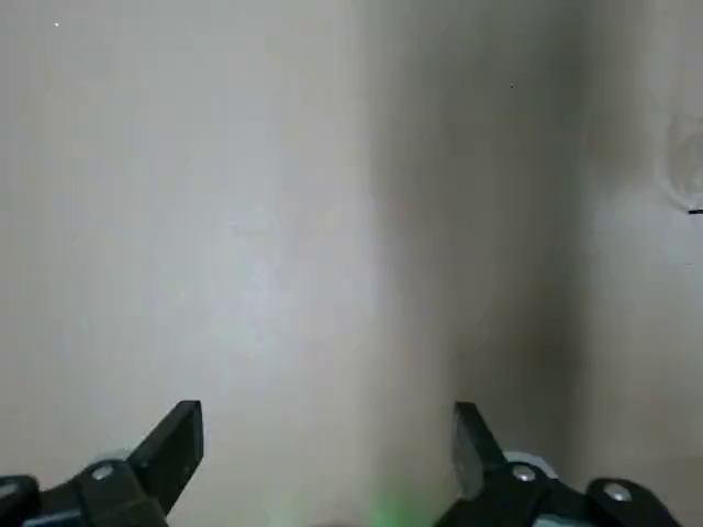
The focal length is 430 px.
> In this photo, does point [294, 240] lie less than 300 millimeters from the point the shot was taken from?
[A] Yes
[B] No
[B] No
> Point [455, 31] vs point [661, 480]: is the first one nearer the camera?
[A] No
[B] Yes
[B] Yes
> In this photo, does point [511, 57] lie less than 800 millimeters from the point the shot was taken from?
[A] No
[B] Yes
[B] Yes
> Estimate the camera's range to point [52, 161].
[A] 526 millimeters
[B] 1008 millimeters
[A] 526 millimeters
